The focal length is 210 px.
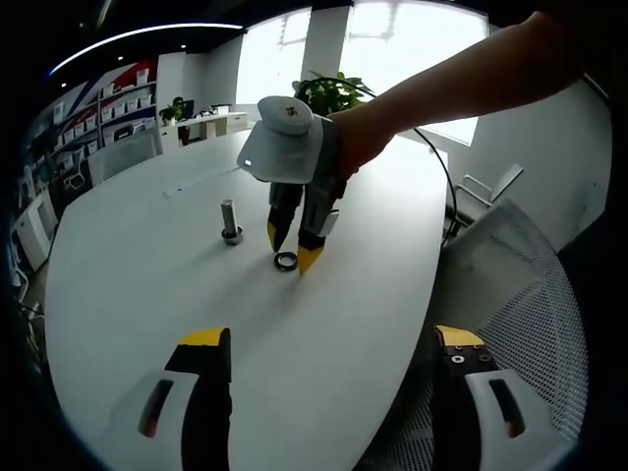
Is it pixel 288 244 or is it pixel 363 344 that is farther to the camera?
pixel 288 244

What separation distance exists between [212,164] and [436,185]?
0.797 meters

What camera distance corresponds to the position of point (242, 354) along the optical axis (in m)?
0.176

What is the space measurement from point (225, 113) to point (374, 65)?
286.6cm

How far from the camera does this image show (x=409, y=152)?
3.538 feet

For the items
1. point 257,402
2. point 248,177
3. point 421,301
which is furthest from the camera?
point 248,177

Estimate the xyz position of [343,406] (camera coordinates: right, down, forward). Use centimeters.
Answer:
(2.4, 15.6, 14.1)

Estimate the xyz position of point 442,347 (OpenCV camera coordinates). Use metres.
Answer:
(0.061, 0.054, 0.074)

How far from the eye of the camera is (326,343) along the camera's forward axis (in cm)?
19.5

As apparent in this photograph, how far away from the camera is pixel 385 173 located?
65.6cm

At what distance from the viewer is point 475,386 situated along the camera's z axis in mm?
42

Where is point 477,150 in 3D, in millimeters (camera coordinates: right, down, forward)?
(1799, -966, 1641)

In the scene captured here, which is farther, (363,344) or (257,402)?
(363,344)

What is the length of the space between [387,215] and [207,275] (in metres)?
0.356

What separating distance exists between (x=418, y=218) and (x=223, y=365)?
456 millimetres

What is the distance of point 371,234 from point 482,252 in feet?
0.660

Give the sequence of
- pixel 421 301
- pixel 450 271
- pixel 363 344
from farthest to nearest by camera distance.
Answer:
pixel 450 271 > pixel 421 301 > pixel 363 344

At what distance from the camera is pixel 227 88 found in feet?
11.645

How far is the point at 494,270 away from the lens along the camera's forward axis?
208mm

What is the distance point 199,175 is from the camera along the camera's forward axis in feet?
1.763

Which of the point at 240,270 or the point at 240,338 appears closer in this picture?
the point at 240,338

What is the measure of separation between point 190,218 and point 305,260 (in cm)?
26.5

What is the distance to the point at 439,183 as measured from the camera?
67.8 centimetres
